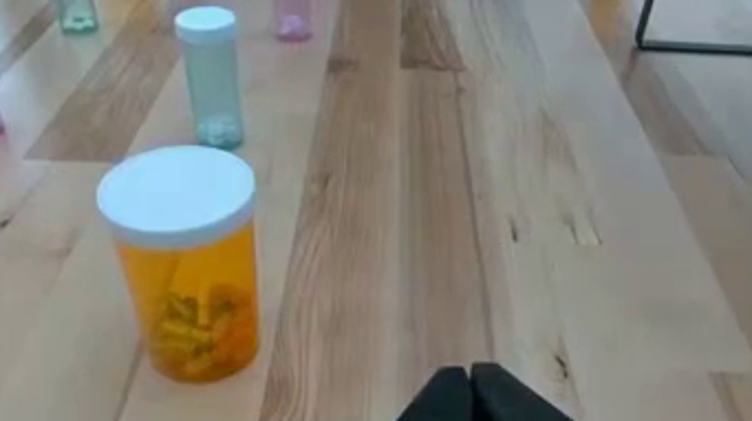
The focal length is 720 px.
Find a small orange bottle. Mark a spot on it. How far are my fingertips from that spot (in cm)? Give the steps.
Where the fingertips would meet: at (472, 394), depth ≈ 10.9 cm
Small orange bottle: at (179, 192), depth ≈ 20.6 cm
Ahead = object depth − fingertip depth = 20.6 − 10.9 = 9.7 cm
Right of the fingertips ≈ -7.5 cm
Down from the fingertips ≈ -4.2 cm
Total distance = √(ahead² + right² + down²) = √(9.7² + (-7.5)² + (-4.2)²) = 13.0 cm
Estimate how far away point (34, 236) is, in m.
0.291
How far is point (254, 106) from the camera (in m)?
0.383
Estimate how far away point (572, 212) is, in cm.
32.4
